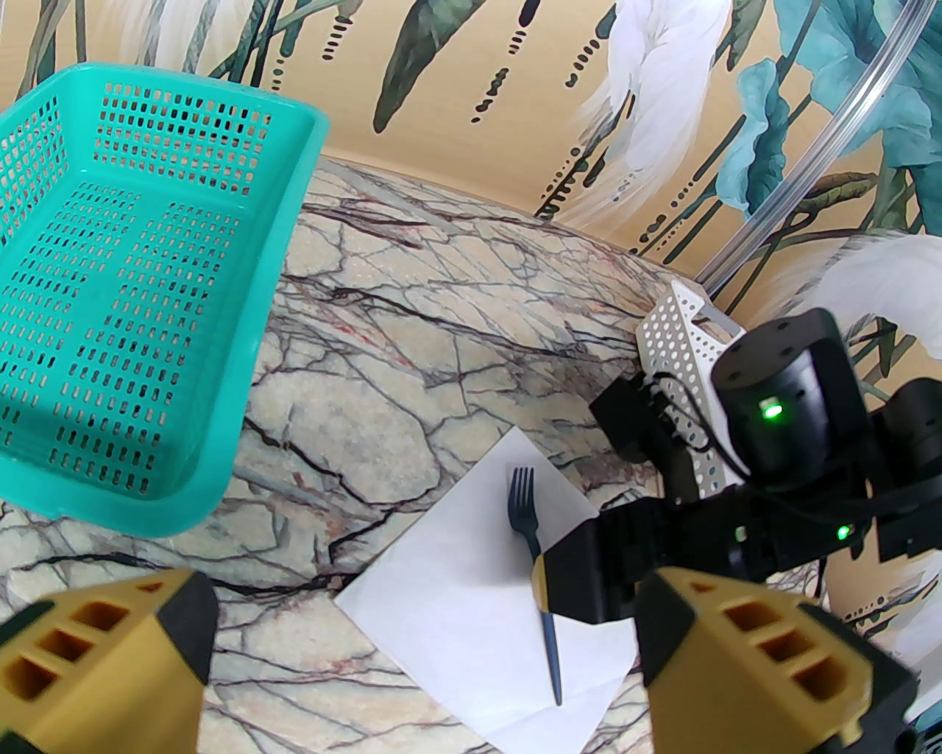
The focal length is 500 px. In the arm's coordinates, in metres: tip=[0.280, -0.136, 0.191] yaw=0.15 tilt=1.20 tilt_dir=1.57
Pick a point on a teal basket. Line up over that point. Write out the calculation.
Teal basket: pixel (151, 192)
Where the gripper would land: (277, 652)
Offset right in the picture ≈ -0.175 m
Offset up in the picture ≈ 0.328 m
Picture right, in the arm's axes = (cos(yaw), sin(yaw)) = (cos(0.15), sin(0.15)) = (0.989, 0.149)
Picture up, in the arm's axes = (-sin(yaw), cos(yaw)) = (-0.149, 0.989)
Move = offset right × picture right + offset up × picture up = -0.175 × (0.989, 0.149) + 0.328 × (-0.149, 0.989) = (-0.222, 0.298) m
Target = tip + move = (0.280, -0.136) + (-0.222, 0.298) = (0.058, 0.162) m
Distance to move = √((-0.222)² + 0.298²) = 0.372 m
Lined up to begin with (within 0.02 m)? 0.372 ≥ 0.02, so no
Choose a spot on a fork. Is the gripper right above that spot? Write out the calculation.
Fork: pixel (521, 512)
Where the gripper would land: (277, 652)
Offset right in the picture ≈ 0.160 m
Offset up in the picture ≈ 0.108 m
Picture right, in the arm's axes = (cos(yaw), sin(yaw)) = (cos(0.15), sin(0.15)) = (0.989, 0.149)
Picture up, in the arm's axes = (-sin(yaw), cos(yaw)) = (-0.149, 0.989)
Move = offset right × picture right + offset up × picture up = 0.160 × (0.989, 0.149) + 0.108 × (-0.149, 0.989) = (0.142, 0.131) m
Target = tip + move = (0.280, -0.136) + (0.142, 0.131) = (0.422, -0.005) m
Distance to move = √(0.142² + 0.131²) = 0.193 m
Lined up (within 0.02 m)? 0.193 ≥ 0.02, so no
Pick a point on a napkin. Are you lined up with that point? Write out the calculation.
Napkin: pixel (446, 603)
Where the gripper would land: (277, 652)
Offset right in the picture ≈ 0.100 m
Offset up in the picture ≈ 0.040 m
Picture right, in the arm's axes = (cos(yaw), sin(yaw)) = (cos(0.15), sin(0.15)) = (0.989, 0.149)
Picture up, in the arm's axes = (-sin(yaw), cos(yaw)) = (-0.149, 0.989)
Move = offset right × picture right + offset up × picture up = 0.100 × (0.989, 0.149) + 0.040 × (-0.149, 0.989) = (0.093, 0.054) m
Target = tip + move = (0.280, -0.136) + (0.093, 0.054) = (0.373, -0.082) m
Distance to move = √(0.093² + 0.054²) = 0.108 m
Lined up (within 0.02 m)? 0.108 ≥ 0.02, so no
